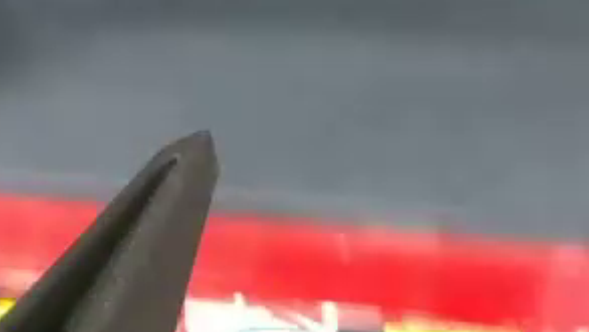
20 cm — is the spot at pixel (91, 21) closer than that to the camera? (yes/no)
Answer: No
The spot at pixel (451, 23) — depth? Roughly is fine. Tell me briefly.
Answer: It's about 36 cm away.
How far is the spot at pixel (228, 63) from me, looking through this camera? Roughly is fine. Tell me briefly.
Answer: It's about 36 cm away.
